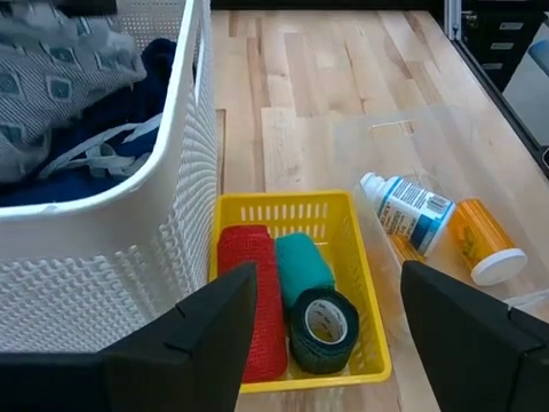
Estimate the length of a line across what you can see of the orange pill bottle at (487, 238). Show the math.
Actual size ≈ 4.6 cm
Opposite edges: (462, 259), (501, 227)
Size in pixels = √((501 − 462)² + (259 − 227)²) = 50 px
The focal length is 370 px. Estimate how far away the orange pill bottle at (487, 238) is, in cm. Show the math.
Distance = focal length × actual size ÷ size in pixels = 370 × 4.6 ÷ 50 = 34.0 cm
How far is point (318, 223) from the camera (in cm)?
34.3
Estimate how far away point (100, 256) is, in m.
0.118
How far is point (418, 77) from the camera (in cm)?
56.2
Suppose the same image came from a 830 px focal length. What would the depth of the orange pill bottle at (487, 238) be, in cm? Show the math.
Distance = focal length × actual size ÷ size in pixels = 830 × 4.6 ÷ 50 = 76.4 cm
